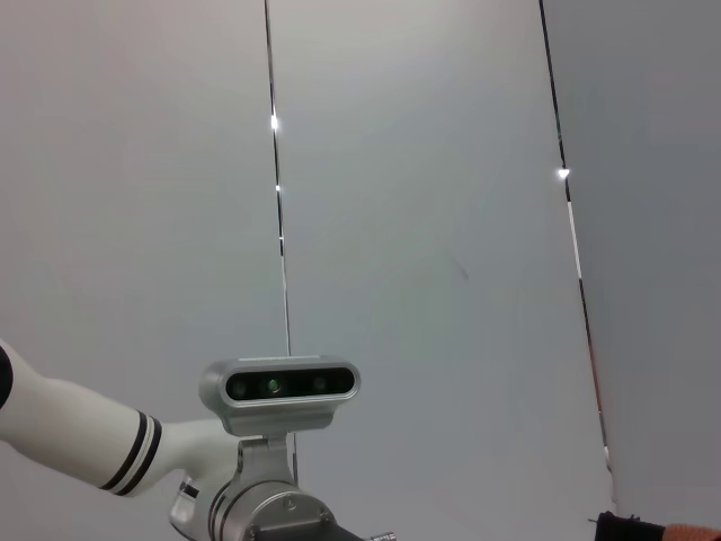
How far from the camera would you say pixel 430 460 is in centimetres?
86.5

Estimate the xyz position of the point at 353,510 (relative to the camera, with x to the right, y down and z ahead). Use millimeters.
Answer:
(-18, 288, 831)

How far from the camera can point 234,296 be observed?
85.8 cm

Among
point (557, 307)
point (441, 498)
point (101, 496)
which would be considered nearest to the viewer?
point (101, 496)

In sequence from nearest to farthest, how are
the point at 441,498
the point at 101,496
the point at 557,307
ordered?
the point at 101,496 → the point at 441,498 → the point at 557,307

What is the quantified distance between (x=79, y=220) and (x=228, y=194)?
18.1cm

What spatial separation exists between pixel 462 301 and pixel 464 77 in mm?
335

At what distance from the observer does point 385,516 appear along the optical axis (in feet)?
2.748

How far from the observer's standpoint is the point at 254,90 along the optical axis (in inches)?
36.56

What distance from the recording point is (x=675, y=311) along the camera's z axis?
79.9 cm

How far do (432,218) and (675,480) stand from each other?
0.440m

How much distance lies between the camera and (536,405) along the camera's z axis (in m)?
0.915

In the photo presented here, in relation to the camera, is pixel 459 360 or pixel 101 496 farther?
pixel 459 360

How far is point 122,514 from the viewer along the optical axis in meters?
0.767

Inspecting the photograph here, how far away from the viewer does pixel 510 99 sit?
1011 millimetres

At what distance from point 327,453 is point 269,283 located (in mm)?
224

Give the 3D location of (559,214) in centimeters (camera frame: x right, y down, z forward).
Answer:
(27.6, -8.3, 98.7)

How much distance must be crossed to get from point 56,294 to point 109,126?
224mm

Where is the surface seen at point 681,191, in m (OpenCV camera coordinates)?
(0.356, -0.093, 0.782)

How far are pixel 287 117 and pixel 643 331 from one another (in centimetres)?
53.9

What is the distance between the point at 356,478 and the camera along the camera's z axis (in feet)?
2.754

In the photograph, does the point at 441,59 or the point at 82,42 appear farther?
the point at 441,59

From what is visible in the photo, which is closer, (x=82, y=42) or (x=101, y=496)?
(x=101, y=496)
